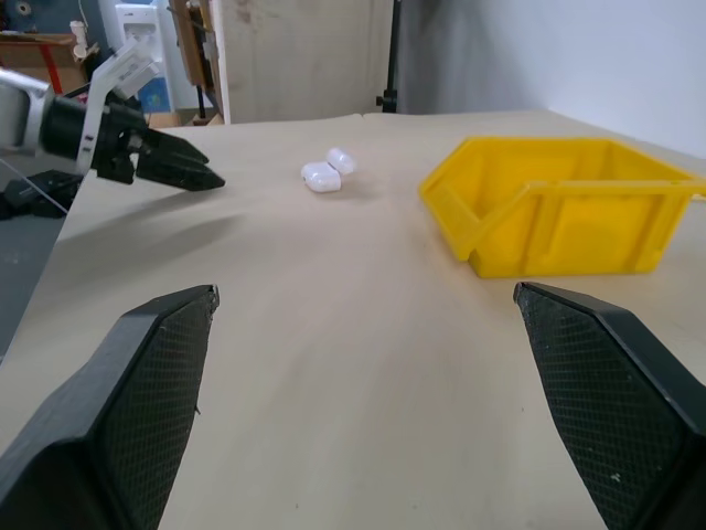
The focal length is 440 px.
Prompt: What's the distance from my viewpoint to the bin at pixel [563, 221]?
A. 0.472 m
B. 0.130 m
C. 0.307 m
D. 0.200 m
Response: C. 0.307 m

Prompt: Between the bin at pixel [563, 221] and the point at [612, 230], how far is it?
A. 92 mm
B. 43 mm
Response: B. 43 mm

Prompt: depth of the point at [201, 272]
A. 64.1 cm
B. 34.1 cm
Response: B. 34.1 cm

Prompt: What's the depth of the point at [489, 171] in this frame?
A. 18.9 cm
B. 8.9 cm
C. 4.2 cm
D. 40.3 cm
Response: D. 40.3 cm

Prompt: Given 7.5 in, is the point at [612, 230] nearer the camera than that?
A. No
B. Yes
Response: A. No

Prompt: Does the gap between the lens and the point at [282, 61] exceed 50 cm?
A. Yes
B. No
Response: A. Yes

